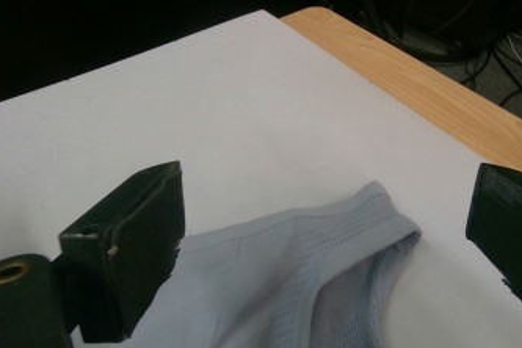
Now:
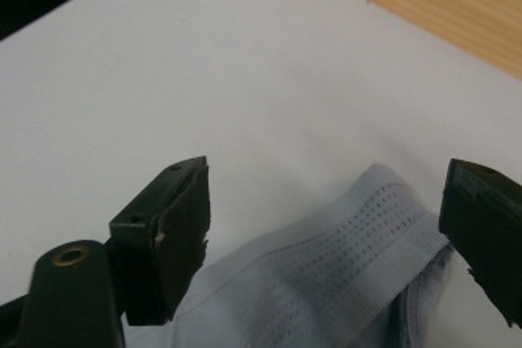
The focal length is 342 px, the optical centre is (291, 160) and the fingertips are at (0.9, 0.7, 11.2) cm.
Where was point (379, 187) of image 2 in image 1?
[374, 194]
